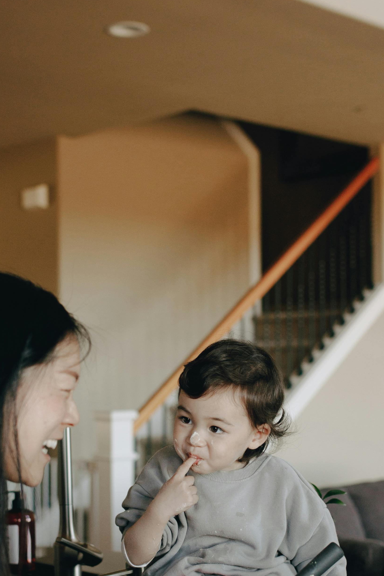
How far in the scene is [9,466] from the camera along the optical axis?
1.00 metres

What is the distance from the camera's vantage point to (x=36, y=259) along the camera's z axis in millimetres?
6059

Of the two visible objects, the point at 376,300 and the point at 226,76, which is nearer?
the point at 226,76

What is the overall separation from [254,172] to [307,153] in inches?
42.7

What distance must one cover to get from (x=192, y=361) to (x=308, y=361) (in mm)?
4284

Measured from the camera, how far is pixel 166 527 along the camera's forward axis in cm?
147

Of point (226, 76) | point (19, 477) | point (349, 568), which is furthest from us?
point (226, 76)

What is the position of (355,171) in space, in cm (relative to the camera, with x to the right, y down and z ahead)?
(138, -97, 766)

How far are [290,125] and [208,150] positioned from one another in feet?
4.95

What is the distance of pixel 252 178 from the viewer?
7192 mm

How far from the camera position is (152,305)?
654cm

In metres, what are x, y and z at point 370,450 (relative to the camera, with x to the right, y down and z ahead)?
(1.22, 1.11, 5.98)

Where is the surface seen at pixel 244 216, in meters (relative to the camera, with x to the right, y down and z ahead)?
(0.42, -0.55, 7.12)

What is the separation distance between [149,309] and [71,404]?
545cm

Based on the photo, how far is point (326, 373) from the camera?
18.5 ft

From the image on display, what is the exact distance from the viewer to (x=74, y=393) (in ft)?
18.6

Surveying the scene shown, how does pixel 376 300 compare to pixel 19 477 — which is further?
pixel 376 300

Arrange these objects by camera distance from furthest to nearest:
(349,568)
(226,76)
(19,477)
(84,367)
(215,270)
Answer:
(215,270) > (84,367) > (226,76) > (349,568) > (19,477)

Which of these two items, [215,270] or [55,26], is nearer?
[55,26]

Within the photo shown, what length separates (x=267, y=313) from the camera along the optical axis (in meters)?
6.96

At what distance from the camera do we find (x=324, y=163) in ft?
25.7

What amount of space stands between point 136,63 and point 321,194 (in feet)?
13.5

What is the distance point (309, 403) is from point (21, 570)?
4.00m
